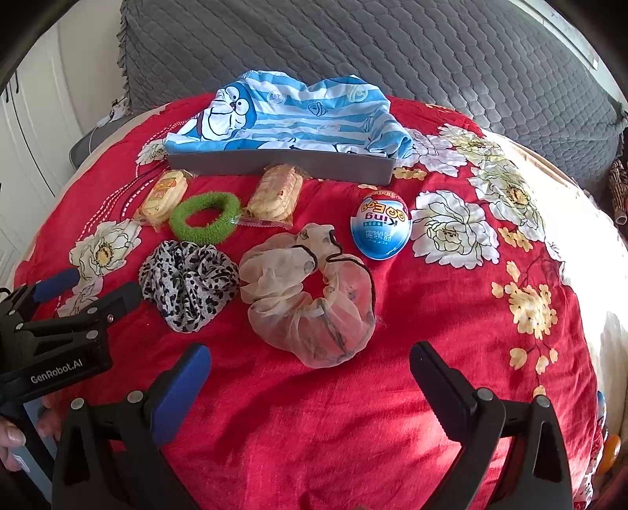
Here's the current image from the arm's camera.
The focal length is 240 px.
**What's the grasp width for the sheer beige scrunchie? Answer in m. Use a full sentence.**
The real width of the sheer beige scrunchie is roughly 0.080m.

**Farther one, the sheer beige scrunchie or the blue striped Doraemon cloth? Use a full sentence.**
Of the sheer beige scrunchie and the blue striped Doraemon cloth, the more remote from the camera is the blue striped Doraemon cloth.

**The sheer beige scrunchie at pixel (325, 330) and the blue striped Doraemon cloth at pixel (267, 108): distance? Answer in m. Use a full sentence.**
The actual distance between the sheer beige scrunchie at pixel (325, 330) and the blue striped Doraemon cloth at pixel (267, 108) is close to 0.430m.

